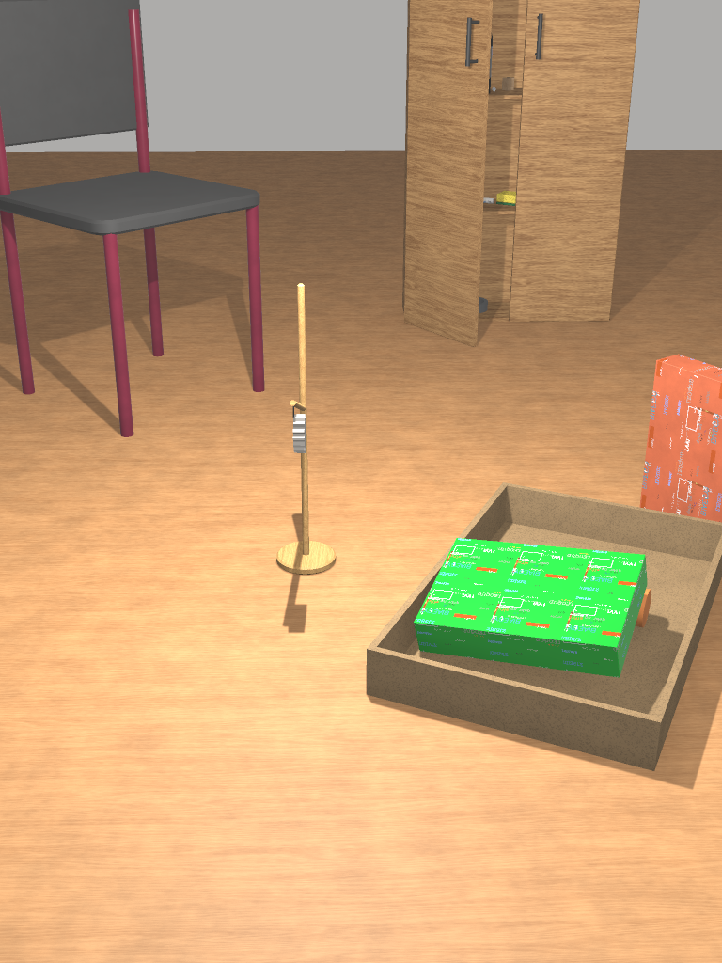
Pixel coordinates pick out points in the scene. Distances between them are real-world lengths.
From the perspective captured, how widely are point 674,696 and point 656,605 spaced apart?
1.034ft

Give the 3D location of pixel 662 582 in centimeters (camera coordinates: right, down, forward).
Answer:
(49.4, 16.6, 189.9)

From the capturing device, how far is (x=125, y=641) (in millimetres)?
1738

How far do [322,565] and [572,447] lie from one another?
0.739m

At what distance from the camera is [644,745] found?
1.458m

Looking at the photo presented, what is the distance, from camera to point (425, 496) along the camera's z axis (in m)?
2.205

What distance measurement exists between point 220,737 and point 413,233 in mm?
1891

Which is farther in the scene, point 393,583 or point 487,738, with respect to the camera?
point 393,583

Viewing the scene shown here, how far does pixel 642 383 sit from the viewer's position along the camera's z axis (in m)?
2.782

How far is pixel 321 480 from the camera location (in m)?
2.270

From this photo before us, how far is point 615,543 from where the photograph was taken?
2.024 metres

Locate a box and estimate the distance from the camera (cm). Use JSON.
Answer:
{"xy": [534, 606], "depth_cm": 165.9}

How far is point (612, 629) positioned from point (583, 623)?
42 millimetres

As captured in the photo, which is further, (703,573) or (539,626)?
(703,573)

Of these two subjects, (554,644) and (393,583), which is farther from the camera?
(393,583)

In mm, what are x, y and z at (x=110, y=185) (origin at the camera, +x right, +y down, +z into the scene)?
(-564, -666, 2609)

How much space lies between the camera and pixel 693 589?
188.0 centimetres

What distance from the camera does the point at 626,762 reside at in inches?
58.24
